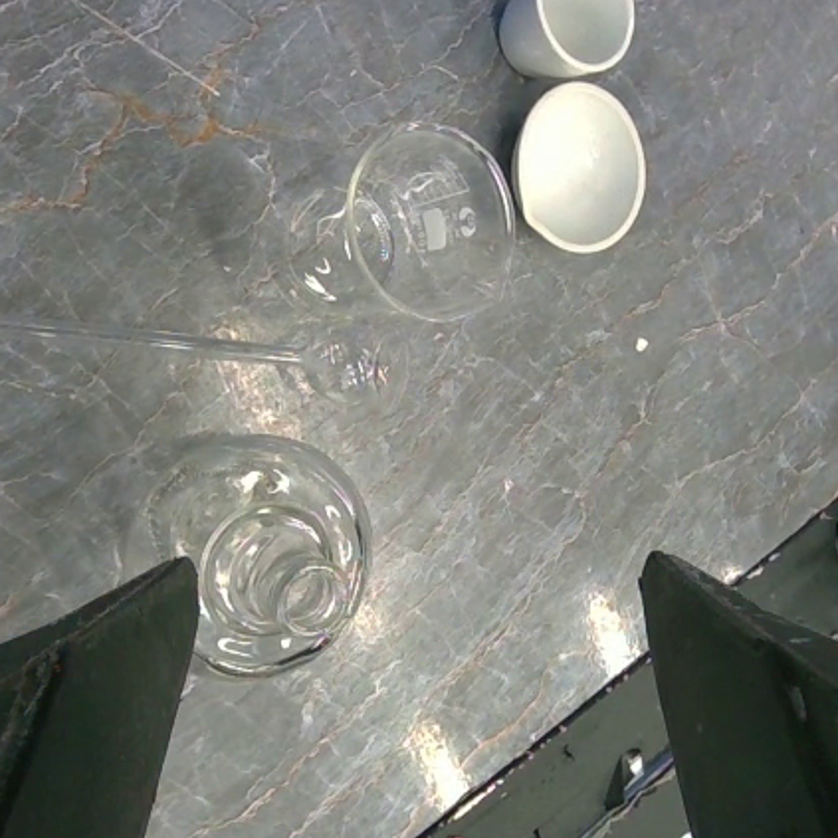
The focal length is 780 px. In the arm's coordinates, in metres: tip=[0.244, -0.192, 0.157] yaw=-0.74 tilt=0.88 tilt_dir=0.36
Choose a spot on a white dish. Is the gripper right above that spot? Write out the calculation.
White dish: at (581, 155)
Spot straight below the gripper: (223, 484)
Gap right in the picture: about 0.147 m
Gap up in the picture: about 0.129 m
Picture right, in the arm's axes = (cos(yaw), sin(yaw)) = (cos(-0.74), sin(-0.74)) = (0.738, -0.674)
Picture up, in the arm's axes = (-sin(yaw), cos(yaw)) = (0.674, 0.738)
Move = gap right * picture right + gap up * picture up = 0.147 * (0.738, -0.674) + 0.129 * (0.674, 0.738) = (0.195, -0.004) m
Goal = tip + move = (0.244, -0.192) + (0.195, -0.004) = (0.439, -0.196) m
Distance to move = sqrt(0.195^2 + (-0.004)^2) = 0.195 m
Lined up (within 0.02 m)? 0.195 >= 0.02, so no
